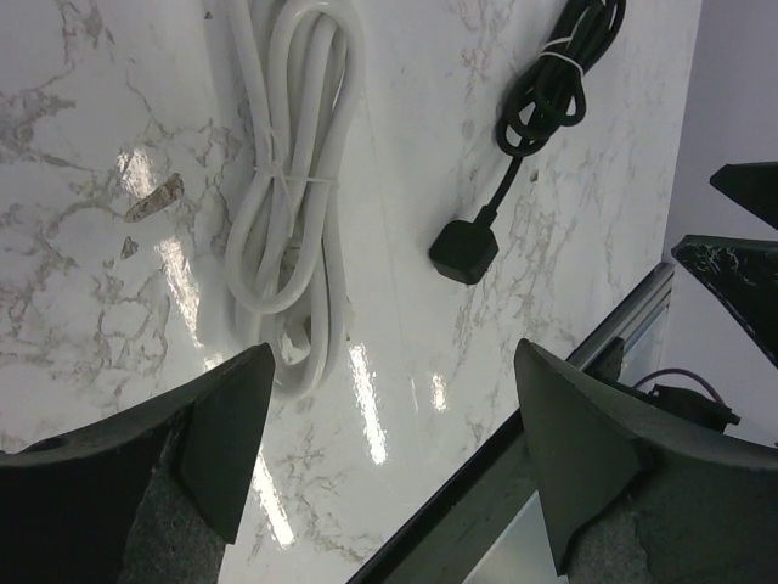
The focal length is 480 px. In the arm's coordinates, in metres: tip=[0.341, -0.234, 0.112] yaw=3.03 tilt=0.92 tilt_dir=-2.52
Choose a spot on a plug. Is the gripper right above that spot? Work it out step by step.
Plug: at (463, 252)
Going straight down, the gripper lands at: (281, 304)
Gap right in the image ~ 0.136 m
Gap up in the image ~ -0.004 m
Image right, in the arm's axes = (cos(yaw), sin(yaw)) = (cos(3.03), sin(3.03)) = (-0.994, 0.111)
Image up, in the arm's axes = (-sin(yaw), cos(yaw)) = (-0.111, -0.994)
Move = gap right * image right + gap up * image up = 0.136 * (-0.994, 0.111) + (-0.004) * (-0.111, -0.994) = (-0.135, 0.019) m
Target = tip + move = (0.341, -0.234) + (-0.135, 0.019) = (0.206, -0.215) m
Distance to move = sqrt((-0.135)**2 + 0.019**2) = 0.136 m
Lined up (within 0.02 m)? 0.136 >= 0.02, so no
